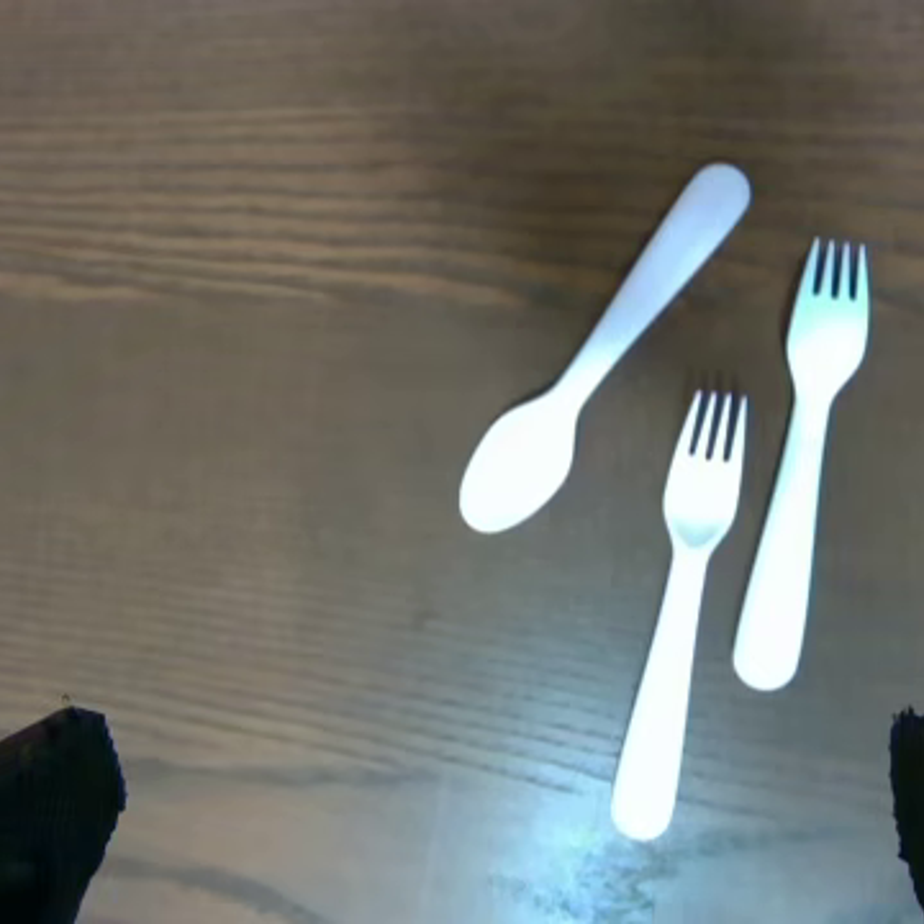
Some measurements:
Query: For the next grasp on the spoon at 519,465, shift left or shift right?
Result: right
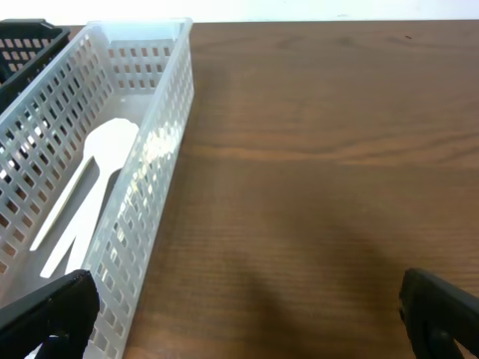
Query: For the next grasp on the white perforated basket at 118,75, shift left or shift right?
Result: left
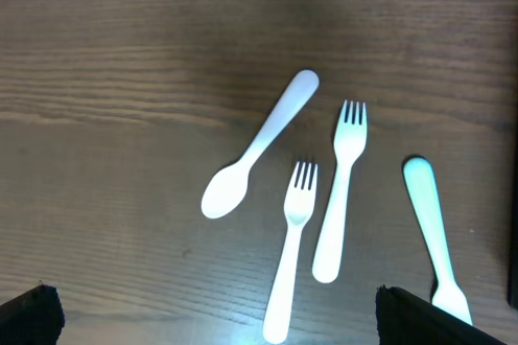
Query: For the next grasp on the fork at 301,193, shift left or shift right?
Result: right
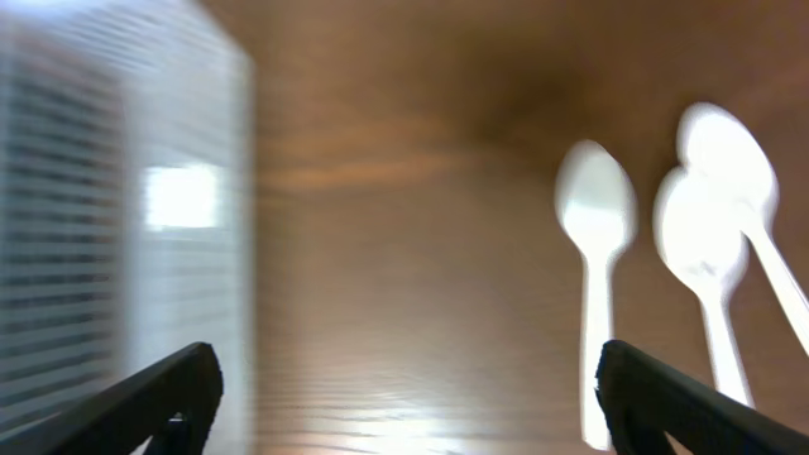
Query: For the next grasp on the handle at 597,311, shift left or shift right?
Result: right
